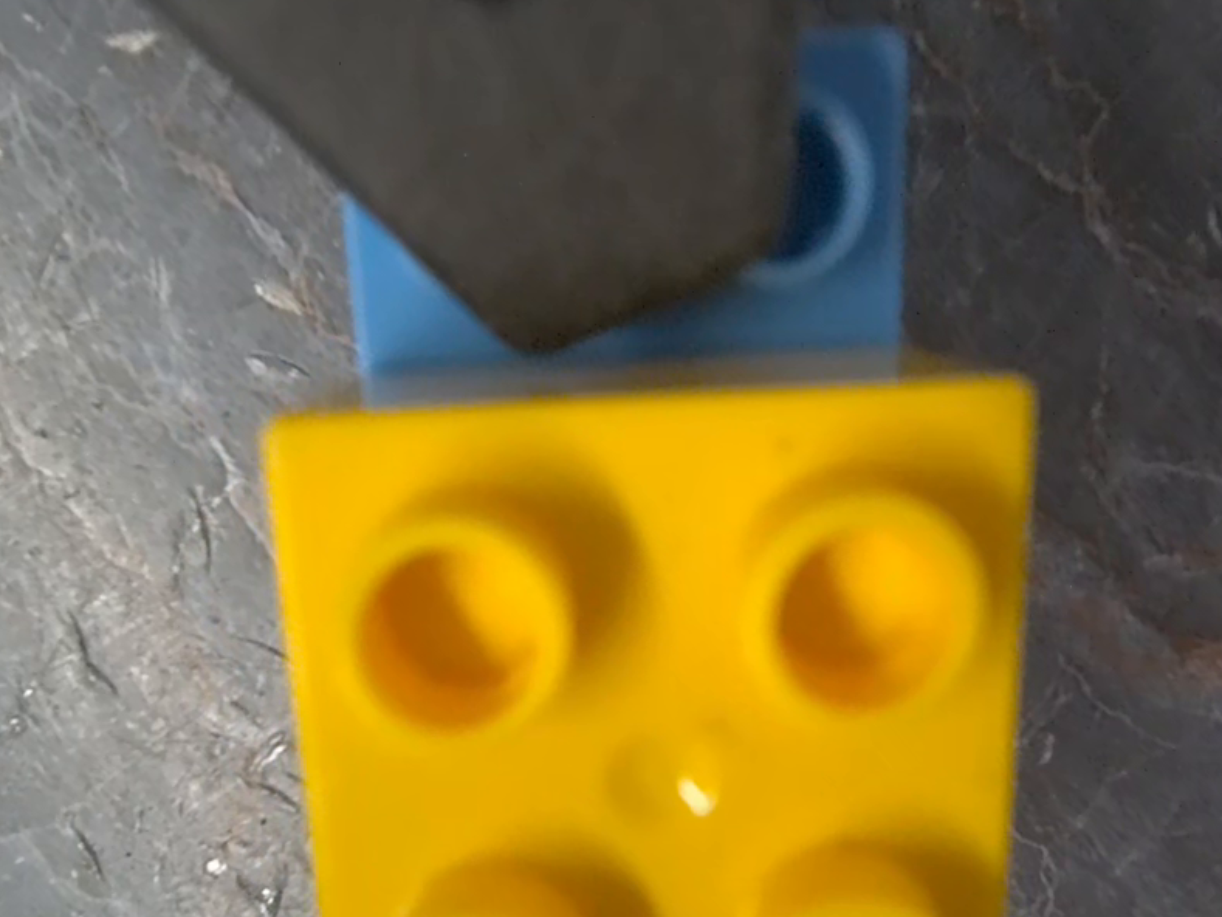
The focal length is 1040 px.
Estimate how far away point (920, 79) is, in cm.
12.9
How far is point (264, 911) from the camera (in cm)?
15.8
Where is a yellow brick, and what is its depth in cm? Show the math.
Location: (651, 618)
Edges: (307, 779), (1013, 724)
Span in the image = √((1013 - 307)² + (779 - 724)²) = 708 px
Actual span ≈ 3.1 cm
Depth = focal length · actual span / span in the image = 1040 · 3.1 / 708 = 4.6 cm
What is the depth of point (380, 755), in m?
0.046
